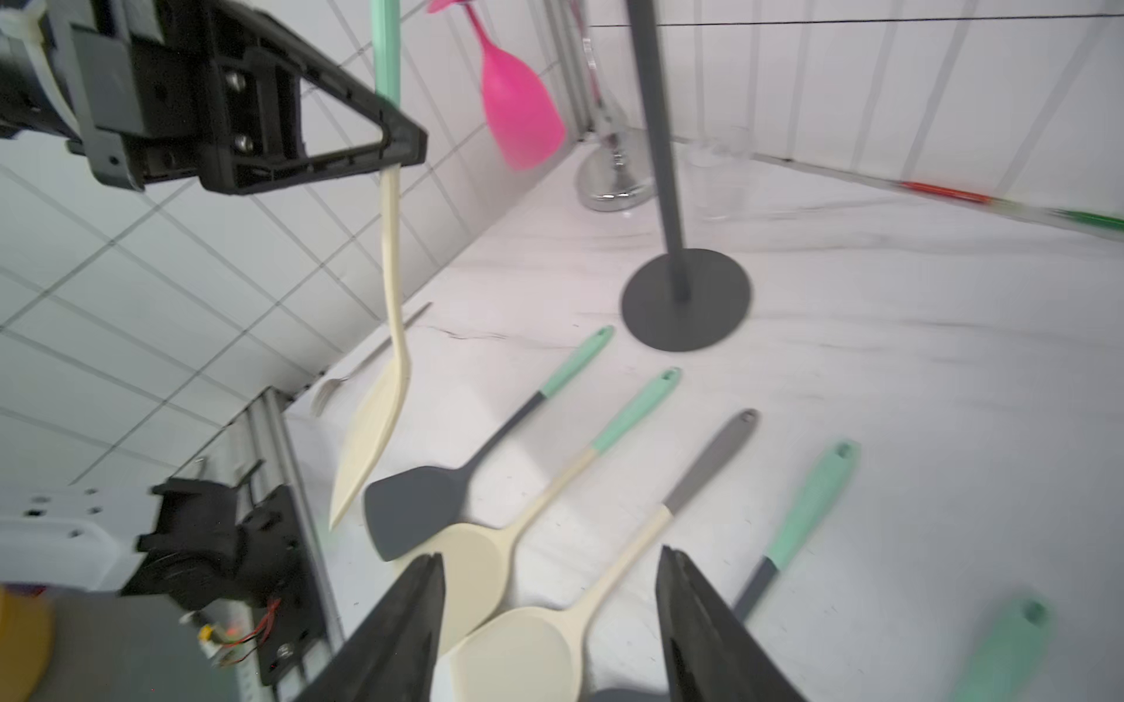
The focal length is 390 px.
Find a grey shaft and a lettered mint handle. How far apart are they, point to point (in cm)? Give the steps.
Grey shaft: at (732, 437), depth ≈ 34.6 cm
Lettered mint handle: at (657, 388), depth ≈ 39.5 cm
Difference in the image plane ≈ 6.3 cm
Depth difference = 39.5 − 34.6 = 4.9 cm
Distance = √(difference in the image plane² + depth difference²) = √(6.3² + 4.9²) = 8.0 cm
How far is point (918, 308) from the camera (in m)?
0.351
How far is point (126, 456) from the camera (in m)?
0.573
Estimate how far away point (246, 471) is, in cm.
55.9
